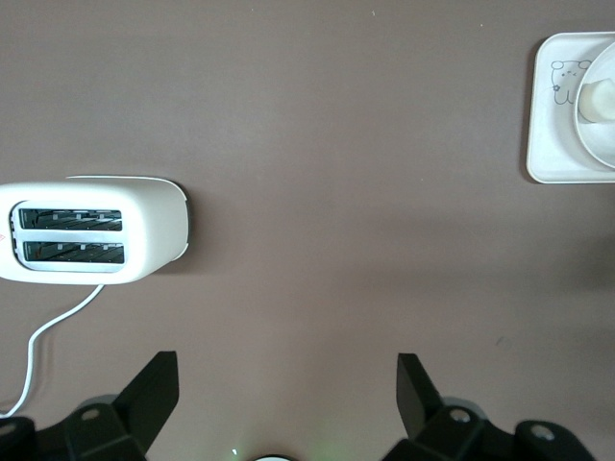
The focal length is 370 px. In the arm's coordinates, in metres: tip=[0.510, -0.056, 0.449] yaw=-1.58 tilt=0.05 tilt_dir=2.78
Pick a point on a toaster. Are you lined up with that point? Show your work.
Toaster: at (97, 230)
Spot straight below the gripper: (309, 234)
Gap right in the picture: about -0.262 m
Gap up in the picture: about 0.030 m
Picture right, in the arm's axes = (cos(yaw), sin(yaw)) = (cos(-1.58), sin(-1.58)) = (-0.009, -1.000)
Picture up, in the arm's axes = (-sin(yaw), cos(yaw)) = (1.000, -0.009)
Move = gap right * picture right + gap up * picture up = -0.262 * (-0.009, -1.000) + 0.030 * (1.000, -0.009) = (0.032, 0.262) m
Target = tip + move = (0.510, -0.056) + (0.032, 0.262) = (0.542, 0.206) m
Length of the move = sqrt(0.032^2 + 0.262^2) = 0.264 m
Lined up (within 0.02 m)? 0.264 >= 0.02, so no
